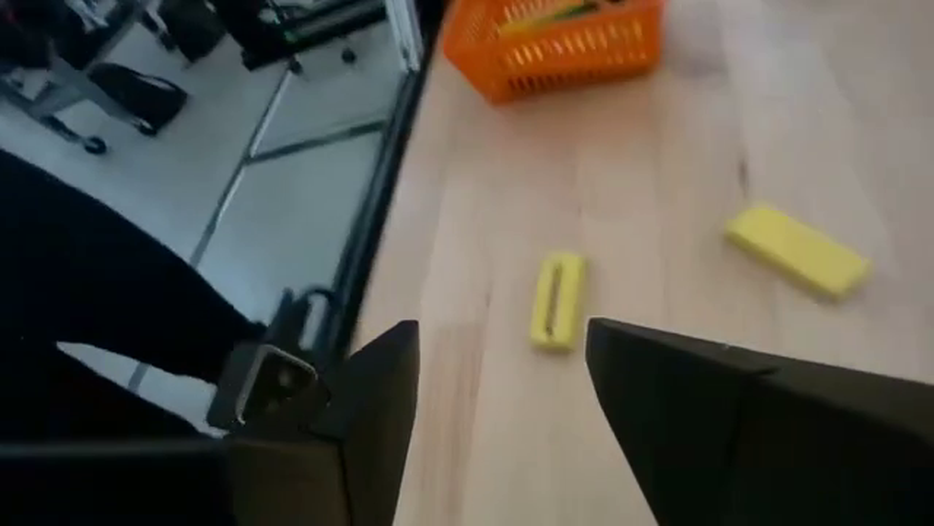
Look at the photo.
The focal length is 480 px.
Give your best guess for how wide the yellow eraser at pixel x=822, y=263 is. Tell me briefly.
About 0.9 in.
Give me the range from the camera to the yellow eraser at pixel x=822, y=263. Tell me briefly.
Approximately 7.9 in.
